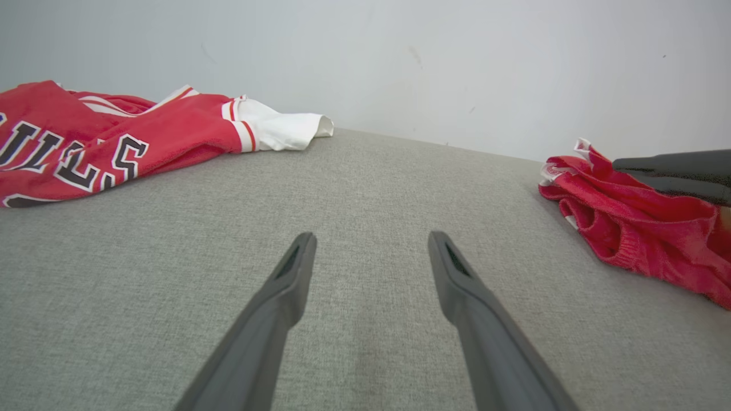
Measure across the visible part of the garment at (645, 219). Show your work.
True size ≈ 6.6 cm
Edge pixels: (622, 267), (659, 193)
Apparent size = sqrt((659 - 622)^2 + (267 - 193)^2) = 83 px
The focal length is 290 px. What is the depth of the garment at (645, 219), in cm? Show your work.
Depth = focal length * true size / apparent size = 290 * 6.6 / 83 = 23.1 cm
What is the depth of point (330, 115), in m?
0.643
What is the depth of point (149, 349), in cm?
13.2
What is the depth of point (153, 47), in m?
0.558
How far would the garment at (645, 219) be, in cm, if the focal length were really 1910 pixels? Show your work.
Depth = focal length * true size / apparent size = 1910 * 6.6 / 83 = 151.9 cm
